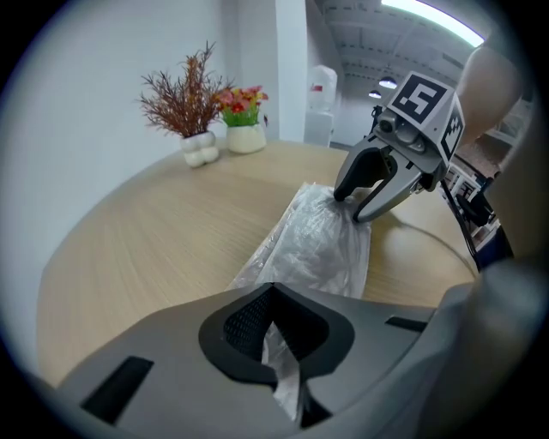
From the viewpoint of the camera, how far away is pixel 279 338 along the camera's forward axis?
0.328ft

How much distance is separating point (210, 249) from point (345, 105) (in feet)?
15.955

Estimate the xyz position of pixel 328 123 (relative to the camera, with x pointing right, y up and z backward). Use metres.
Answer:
(0.548, 0.931, -1.062)

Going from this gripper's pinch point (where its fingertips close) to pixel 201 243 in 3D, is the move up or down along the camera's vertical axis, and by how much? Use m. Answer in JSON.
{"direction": "up", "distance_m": 0.022}

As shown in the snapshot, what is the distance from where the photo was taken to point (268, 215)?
6.88 inches

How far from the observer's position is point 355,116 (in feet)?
9.351

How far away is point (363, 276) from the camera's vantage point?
0.110m

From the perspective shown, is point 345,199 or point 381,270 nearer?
point 381,270

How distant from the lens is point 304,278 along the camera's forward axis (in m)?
0.114

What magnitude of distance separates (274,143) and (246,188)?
306mm

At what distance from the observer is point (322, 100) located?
976 mm

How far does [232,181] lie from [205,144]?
0.154m

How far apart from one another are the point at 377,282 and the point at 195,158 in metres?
0.426

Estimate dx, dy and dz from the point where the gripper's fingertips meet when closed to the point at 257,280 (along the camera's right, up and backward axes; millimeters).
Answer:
(-22, -6, -4)

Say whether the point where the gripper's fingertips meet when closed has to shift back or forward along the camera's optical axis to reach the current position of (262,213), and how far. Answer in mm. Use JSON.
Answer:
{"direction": "forward", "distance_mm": 69}

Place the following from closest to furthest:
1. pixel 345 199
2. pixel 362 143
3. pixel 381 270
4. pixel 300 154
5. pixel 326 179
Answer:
pixel 381 270, pixel 362 143, pixel 345 199, pixel 326 179, pixel 300 154

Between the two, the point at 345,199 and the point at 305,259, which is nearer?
the point at 305,259

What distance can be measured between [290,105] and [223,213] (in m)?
0.967

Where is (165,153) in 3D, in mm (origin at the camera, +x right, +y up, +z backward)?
(-482, 291, -446)

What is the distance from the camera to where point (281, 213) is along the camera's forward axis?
0.176 m

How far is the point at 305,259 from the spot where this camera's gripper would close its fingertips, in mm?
34

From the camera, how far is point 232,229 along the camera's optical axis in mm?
160

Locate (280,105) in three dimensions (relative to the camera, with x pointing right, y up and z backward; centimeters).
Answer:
(5.0, 68.9, -65.0)

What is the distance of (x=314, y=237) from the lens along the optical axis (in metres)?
0.148

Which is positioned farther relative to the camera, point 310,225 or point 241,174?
point 241,174

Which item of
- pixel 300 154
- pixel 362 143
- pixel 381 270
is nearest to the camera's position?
pixel 381 270

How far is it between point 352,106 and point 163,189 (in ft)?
15.648
